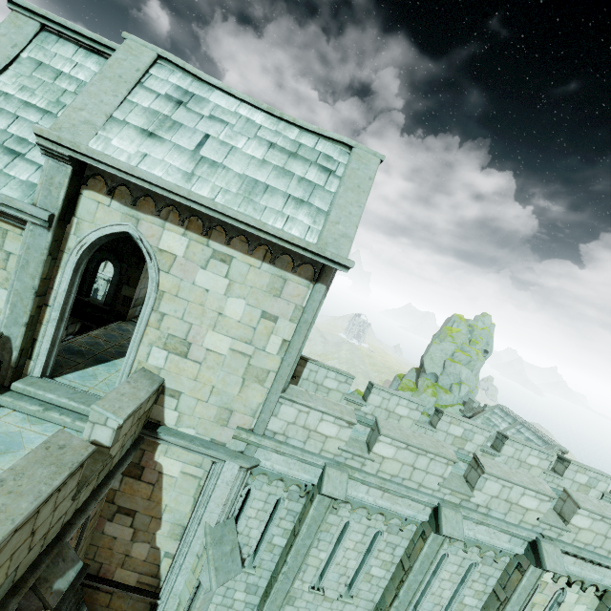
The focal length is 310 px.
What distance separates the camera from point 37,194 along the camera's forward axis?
6.48m

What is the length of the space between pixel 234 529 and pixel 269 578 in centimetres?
212

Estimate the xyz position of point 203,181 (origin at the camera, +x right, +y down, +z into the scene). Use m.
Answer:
(-2.18, -2.65, 6.55)

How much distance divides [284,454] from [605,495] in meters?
14.6

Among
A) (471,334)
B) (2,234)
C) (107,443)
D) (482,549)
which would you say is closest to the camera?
(107,443)

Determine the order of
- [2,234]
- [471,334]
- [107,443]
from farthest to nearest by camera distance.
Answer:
[471,334] → [2,234] → [107,443]

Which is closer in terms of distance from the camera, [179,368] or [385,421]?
[179,368]

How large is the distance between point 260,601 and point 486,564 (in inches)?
271

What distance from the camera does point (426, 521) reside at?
862 centimetres

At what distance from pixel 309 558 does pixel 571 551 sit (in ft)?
25.0

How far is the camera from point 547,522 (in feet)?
28.9

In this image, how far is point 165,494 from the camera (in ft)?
26.8

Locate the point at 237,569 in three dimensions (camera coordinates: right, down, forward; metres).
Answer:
(-1.79, 6.93, 8.02)

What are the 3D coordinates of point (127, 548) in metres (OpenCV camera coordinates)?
(-4.88, 6.65, 8.37)

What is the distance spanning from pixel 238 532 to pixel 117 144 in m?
10.2

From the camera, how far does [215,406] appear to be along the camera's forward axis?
308 inches

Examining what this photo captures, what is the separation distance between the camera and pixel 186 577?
8.23 m

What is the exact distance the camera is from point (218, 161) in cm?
677

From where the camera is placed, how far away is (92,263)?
12.3m

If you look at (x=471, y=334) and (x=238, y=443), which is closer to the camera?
(x=238, y=443)

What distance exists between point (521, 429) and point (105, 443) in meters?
40.0

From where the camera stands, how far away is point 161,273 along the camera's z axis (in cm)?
726

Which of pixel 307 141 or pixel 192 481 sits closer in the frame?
pixel 307 141
